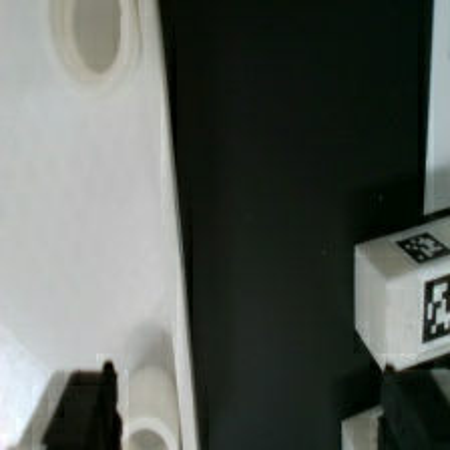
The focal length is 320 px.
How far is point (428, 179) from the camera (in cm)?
18.0
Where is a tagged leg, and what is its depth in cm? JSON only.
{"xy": [402, 282], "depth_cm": 15.4}
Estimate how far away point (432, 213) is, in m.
0.184
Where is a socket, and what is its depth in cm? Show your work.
Pixel: (95, 37)
Edges: (49, 48), (139, 48)
Size in pixels = 139 - 49 = 90 px
True size ≈ 3.8 cm
Depth = focal length * true size / size in pixels = 320 * 3.8 / 90 = 13.5 cm
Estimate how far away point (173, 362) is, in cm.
17.3
